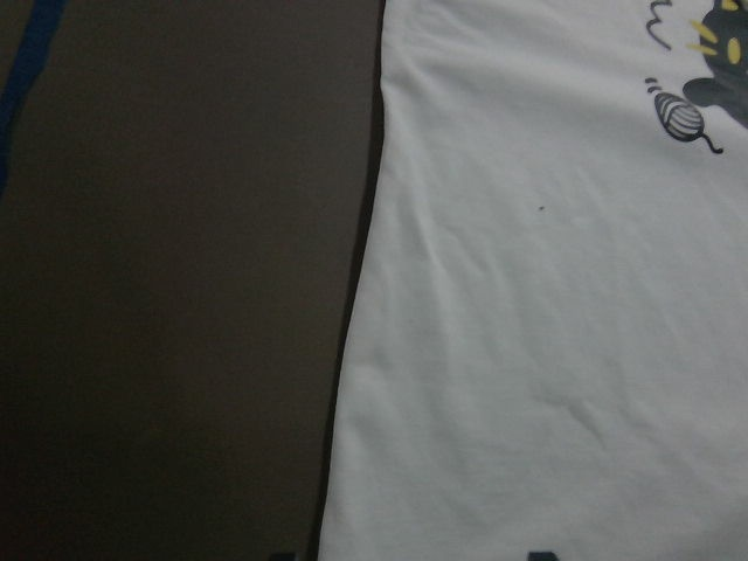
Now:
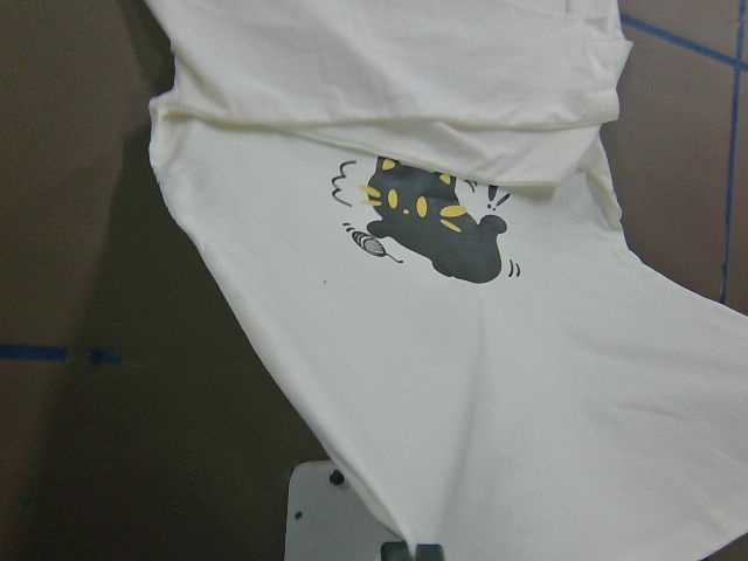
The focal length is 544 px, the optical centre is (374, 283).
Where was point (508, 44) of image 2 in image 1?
out of view
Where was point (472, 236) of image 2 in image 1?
out of view
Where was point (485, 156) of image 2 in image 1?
out of view
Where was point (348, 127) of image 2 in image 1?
out of view
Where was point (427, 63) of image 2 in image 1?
out of view
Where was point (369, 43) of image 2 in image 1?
out of view
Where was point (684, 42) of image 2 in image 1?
out of view
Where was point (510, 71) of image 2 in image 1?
out of view
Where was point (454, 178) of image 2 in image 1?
out of view
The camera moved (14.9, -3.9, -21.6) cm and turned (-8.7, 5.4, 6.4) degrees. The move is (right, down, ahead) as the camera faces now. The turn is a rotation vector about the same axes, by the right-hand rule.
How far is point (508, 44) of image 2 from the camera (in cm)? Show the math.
Match in image 1: out of view, so can't triangulate
Depth by eye: about 48.6 cm
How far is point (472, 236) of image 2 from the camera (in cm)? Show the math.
Match in image 1: out of view, so can't triangulate
Depth by eye: about 45.2 cm
